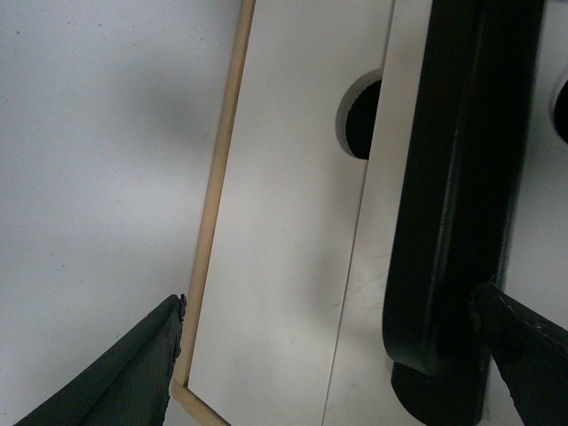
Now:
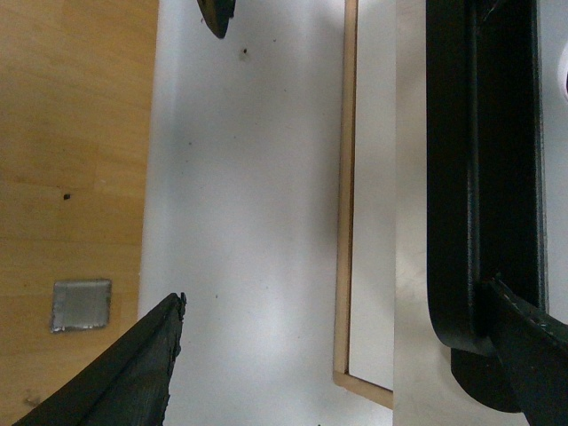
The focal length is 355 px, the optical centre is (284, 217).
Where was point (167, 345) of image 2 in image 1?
on the gripper
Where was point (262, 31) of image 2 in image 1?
out of view
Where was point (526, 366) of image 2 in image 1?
on the gripper
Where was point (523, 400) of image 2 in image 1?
on the gripper
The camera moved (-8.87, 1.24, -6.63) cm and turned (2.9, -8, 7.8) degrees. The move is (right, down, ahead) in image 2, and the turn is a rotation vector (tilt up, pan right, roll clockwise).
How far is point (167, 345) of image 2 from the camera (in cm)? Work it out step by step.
Same point in image 1: it moves with the camera, so can't triangulate
Estimated depth ≈ 8.8 cm
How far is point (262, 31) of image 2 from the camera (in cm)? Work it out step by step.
Same point in image 1: out of view, so can't triangulate
Estimated depth ≈ 27.1 cm
